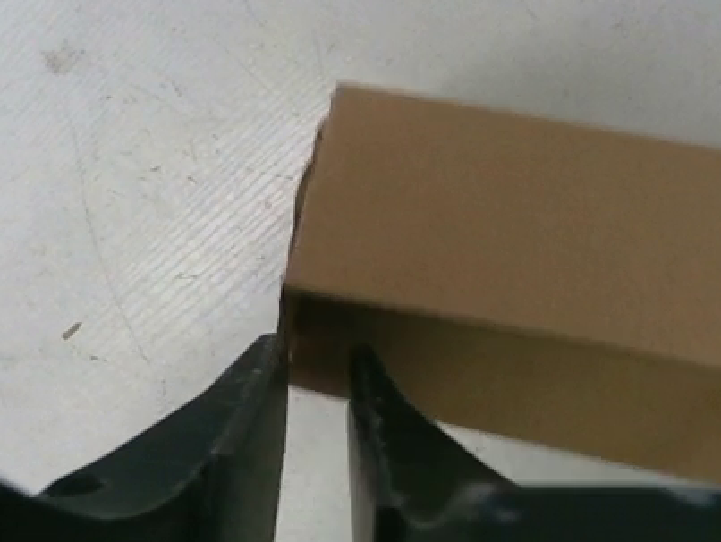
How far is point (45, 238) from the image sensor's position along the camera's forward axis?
0.335 metres

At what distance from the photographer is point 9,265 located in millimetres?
337

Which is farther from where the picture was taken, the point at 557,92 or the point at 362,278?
the point at 557,92

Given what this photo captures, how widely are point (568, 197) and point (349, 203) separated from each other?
0.144ft

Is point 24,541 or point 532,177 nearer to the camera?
point 24,541

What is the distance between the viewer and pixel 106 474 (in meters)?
0.078

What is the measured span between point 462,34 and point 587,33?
0.057 m

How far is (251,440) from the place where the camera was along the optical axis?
0.096 m

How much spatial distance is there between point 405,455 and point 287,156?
0.258 metres

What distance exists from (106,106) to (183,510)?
0.299m

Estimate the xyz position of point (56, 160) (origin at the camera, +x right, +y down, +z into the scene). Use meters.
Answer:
(-0.145, -0.053, 0.330)

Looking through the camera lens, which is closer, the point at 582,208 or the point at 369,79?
the point at 582,208

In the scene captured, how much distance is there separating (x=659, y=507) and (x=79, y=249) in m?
0.339

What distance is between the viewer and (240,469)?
0.286ft

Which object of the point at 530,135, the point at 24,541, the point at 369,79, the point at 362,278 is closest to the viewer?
the point at 24,541

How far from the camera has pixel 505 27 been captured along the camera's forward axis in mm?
321

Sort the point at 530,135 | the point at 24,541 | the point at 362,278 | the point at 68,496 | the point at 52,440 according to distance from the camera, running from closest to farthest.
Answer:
the point at 24,541, the point at 68,496, the point at 362,278, the point at 530,135, the point at 52,440

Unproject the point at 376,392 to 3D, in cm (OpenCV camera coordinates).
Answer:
(0.2, 1.9, 11.1)

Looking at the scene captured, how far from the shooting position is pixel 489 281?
133mm

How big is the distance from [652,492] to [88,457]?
1.186ft

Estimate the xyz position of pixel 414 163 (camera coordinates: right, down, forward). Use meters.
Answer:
(0.011, -0.022, 0.144)

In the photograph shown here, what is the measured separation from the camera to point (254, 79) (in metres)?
0.325

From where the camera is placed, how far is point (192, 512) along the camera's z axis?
66 millimetres
